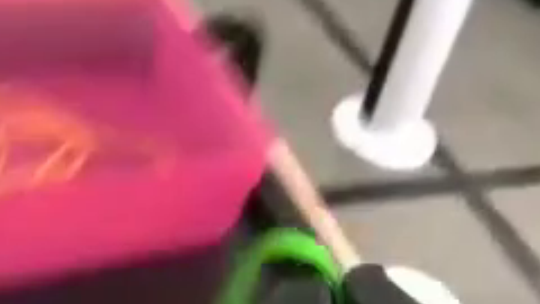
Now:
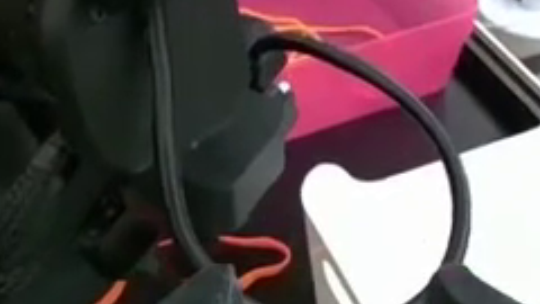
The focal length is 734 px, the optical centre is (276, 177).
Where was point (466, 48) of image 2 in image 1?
[259, 194]
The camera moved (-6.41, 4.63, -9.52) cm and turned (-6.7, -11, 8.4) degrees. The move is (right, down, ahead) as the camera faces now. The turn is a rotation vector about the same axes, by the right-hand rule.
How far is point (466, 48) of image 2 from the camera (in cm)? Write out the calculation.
Same point in image 1: (259, 194)
Lens distortion: small
With the camera's turn undone = (259, 194) rotated by (6.7, 11, -8.4) degrees = (397, 99)
Shift in x = 397 - 466 = -69 px
Pixels from centre = 397 - 276 = 121 px
Depth = (focal length × move right - pixels from centre × move ahead) / shift = (734 × (-6.41) - 121 × (-9.52)) / (-69) = (-4704.94 - (-1151.92)) / (-69) = -3553.02 / (-69) = 51.5 cm
